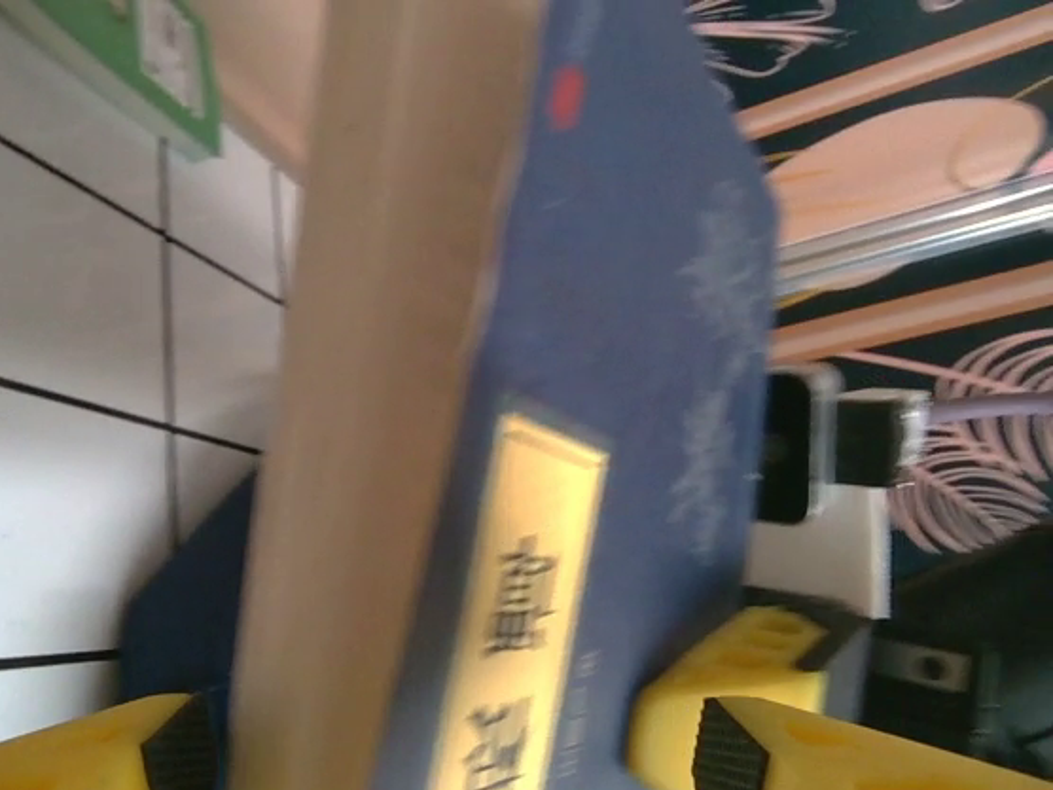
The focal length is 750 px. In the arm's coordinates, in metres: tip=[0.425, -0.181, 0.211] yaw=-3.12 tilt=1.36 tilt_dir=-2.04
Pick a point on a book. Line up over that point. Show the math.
Book: at (508, 487)
Going straight down, the gripper lands at: (454, 731)
Gap right in the picture ≈ -0.010 m (measured in the arm's xy plane; from this camera angle, the point appears right of the landing spot)
Gap up in the picture ≈ 0.026 m
Picture right, in the arm's axes = (cos(yaw), sin(yaw)) = (cos(-3.12), sin(-3.12)) = (-1.000, -0.022)
Picture up, in the arm's axes = (-sin(yaw), cos(yaw)) = (0.022, -1.000)
Move = gap right · picture right + gap up · picture up = -0.010 · (-1.000, -0.022) + 0.026 · (0.022, -1.000) = (0.011, -0.026) m
New position = tip + move = (0.425, -0.181) + (0.011, -0.026) = (0.436, -0.207) m
Distance to move = √(0.011² + (-0.026)²) = 0.028 m
Already lined up (within 0.02 m)? 0.028 ≥ 0.02, so no
